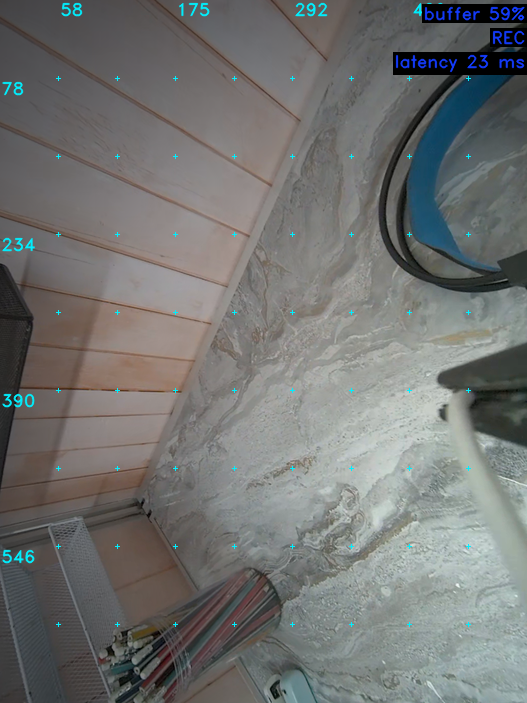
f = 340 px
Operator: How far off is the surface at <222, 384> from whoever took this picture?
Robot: 50.9 cm
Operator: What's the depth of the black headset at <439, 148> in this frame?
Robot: 32.3 cm
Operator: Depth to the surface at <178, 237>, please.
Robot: 47.0 cm
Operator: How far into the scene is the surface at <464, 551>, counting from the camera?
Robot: 28.6 cm
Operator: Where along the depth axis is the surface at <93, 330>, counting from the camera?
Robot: 46.6 cm
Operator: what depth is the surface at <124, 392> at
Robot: 54.1 cm
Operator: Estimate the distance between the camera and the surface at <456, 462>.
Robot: 30.1 cm
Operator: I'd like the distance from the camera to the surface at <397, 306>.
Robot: 35.2 cm
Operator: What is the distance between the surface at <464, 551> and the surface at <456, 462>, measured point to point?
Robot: 7.9 cm
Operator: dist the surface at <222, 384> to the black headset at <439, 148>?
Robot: 35.3 cm
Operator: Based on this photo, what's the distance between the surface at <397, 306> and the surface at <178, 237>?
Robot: 27.7 cm
